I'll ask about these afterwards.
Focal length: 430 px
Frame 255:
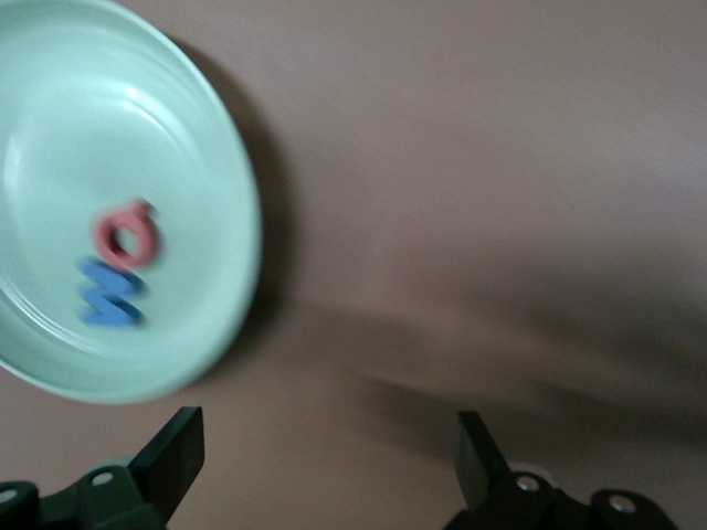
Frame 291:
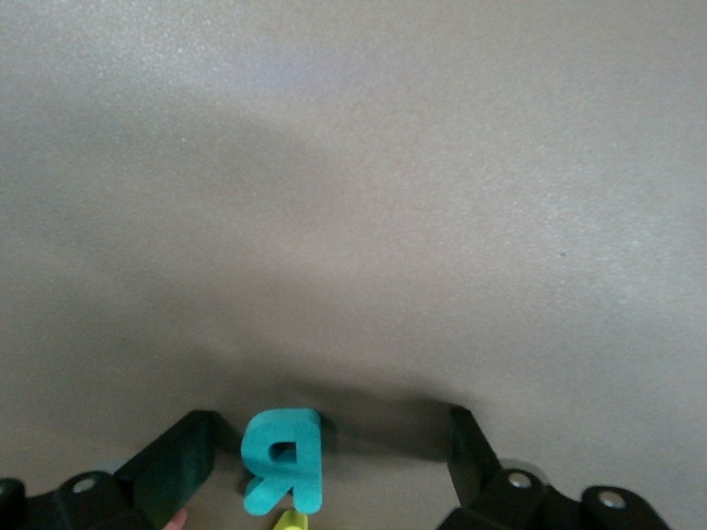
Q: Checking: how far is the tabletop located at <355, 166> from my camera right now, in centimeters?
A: 12.6 centimeters.
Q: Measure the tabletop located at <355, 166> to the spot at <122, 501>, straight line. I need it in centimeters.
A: 10.2 centimeters.
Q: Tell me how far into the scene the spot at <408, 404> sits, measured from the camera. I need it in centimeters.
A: 14.1 centimeters.
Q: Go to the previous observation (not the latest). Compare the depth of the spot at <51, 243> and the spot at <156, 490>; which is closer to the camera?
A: The spot at <156, 490>.
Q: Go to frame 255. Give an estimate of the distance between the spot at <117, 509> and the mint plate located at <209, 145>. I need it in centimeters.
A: 16.3 centimeters.
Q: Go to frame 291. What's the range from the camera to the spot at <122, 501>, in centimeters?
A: 9.5 centimeters.
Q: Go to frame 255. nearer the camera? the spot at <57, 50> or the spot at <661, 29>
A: The spot at <661, 29>.
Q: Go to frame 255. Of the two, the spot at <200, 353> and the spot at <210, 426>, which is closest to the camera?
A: The spot at <200, 353>.
